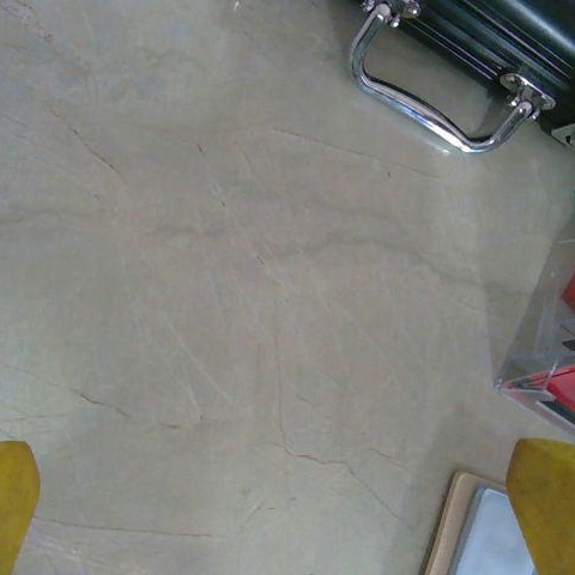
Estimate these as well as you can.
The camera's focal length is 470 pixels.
Q: left/right distance from the fingertips to the ribbed black case at (514, 30)
Answer in mm. Leave out the unit. Use signs: + is right.
A: 116
Q: Give the vertical distance between the gripper's pointing direction and the ribbed black case at (514, 30) in the hand-mounted camera view. Answer in mm. Leave out the unit. Positive means up.
A: 86
Q: Need depth of the polished chrome handle at (430, 114) from the camera. Answer in mm. Leave out the unit.
A: 252
Q: The polished chrome handle at (430, 114), left of the hand or right of it?
A: right
Q: How far forward until the jaws are level with the ribbed black case at (514, 30) in mm? Leave out the unit.
A: 182
Q: To aim the TCP right at the polished chrome handle at (430, 114), is that up or down in the image?
A: up
